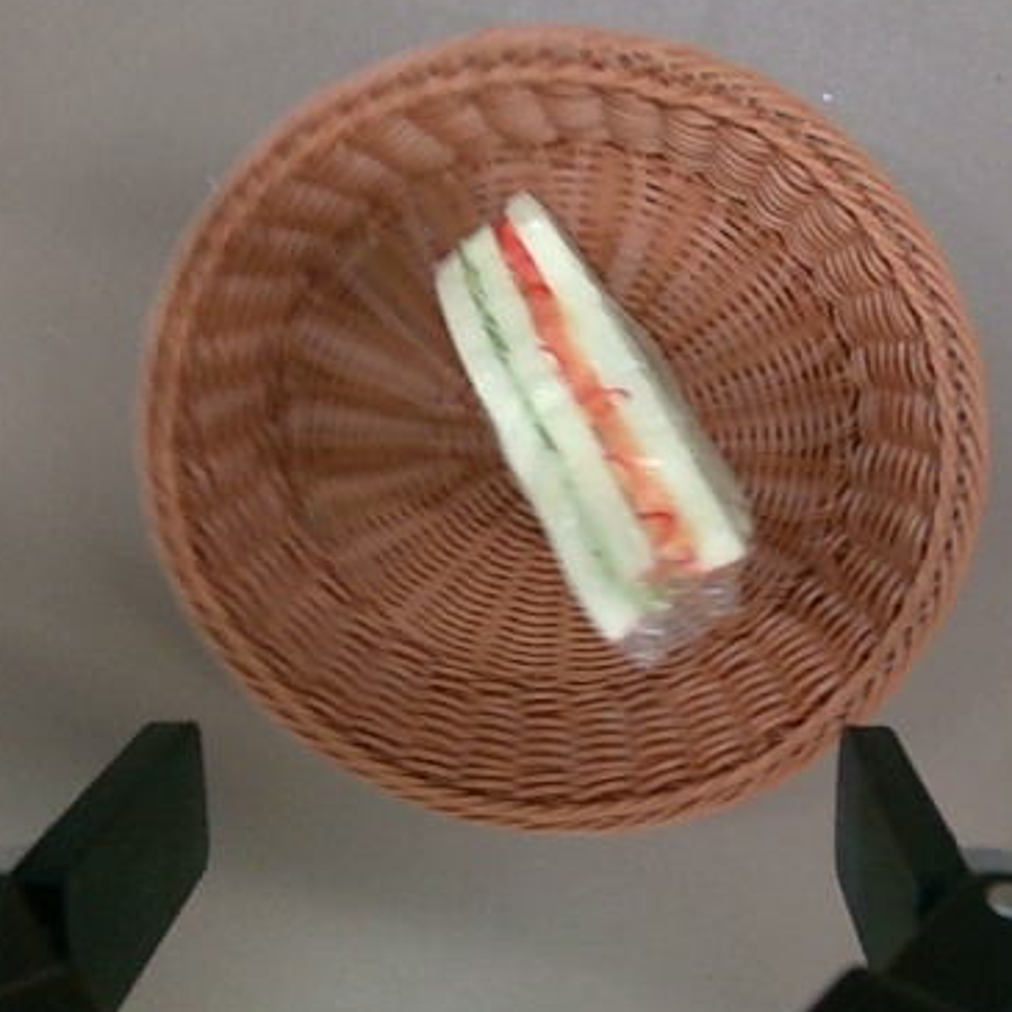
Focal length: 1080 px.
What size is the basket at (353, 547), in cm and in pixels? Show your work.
True span: about 28.8 cm
Edge pixels: (145, 429), (985, 429)
Span in pixels = 985 - 145 = 840 px
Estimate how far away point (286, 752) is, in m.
0.469
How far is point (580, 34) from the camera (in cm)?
33.1
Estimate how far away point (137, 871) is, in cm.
12.7
